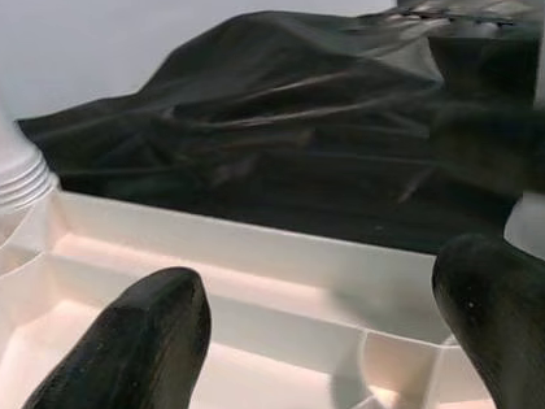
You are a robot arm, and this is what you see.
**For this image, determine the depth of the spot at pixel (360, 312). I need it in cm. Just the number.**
23.1

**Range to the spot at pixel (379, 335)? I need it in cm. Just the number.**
20.2

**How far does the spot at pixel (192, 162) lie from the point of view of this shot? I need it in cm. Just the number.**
37.4

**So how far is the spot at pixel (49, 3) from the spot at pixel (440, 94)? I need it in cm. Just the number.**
38.3

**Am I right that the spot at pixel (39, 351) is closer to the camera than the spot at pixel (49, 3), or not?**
Yes

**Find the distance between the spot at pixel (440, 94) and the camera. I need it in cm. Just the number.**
41.9

